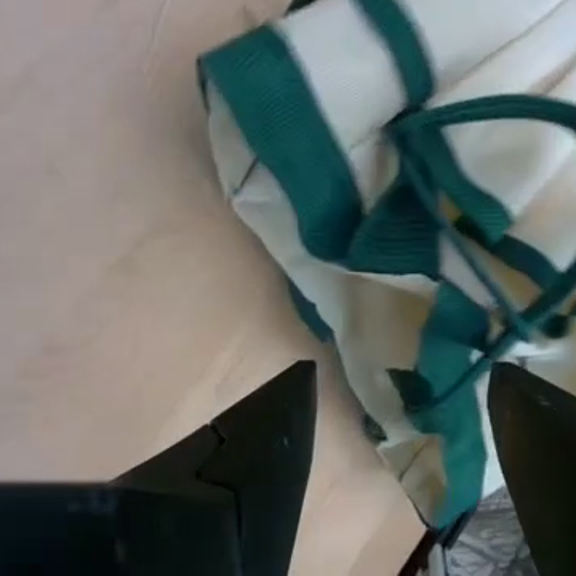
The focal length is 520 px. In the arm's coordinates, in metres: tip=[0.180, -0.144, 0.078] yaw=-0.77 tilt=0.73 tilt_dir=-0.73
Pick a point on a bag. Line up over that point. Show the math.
Bag: pixel (447, 157)
Going straight down, the gripper lands at: (202, 285)
Error right in the picture ~ 0.047 m
Error up in the picture ~ 0.043 m
Picture right, in the arm's axes = (cos(yaw), sin(yaw)) = (cos(-0.77), sin(-0.77)) = (0.718, -0.696)
Picture up, in the arm's axes = (-sin(yaw), cos(yaw)) = (0.696, 0.718)
Move = error right * picture right + error up * picture up = 0.047 * (0.718, -0.696) + 0.043 * (0.696, 0.718) = (0.064, -0.002) m
New position = tip + move = (0.180, -0.144) + (0.064, -0.002) = (0.244, -0.146) m
Length of the move = sqrt(0.064**2 + (-0.002)**2) = 0.064 m
Lined up before the move (within 0.02 m)? 0.064 >= 0.02, so no
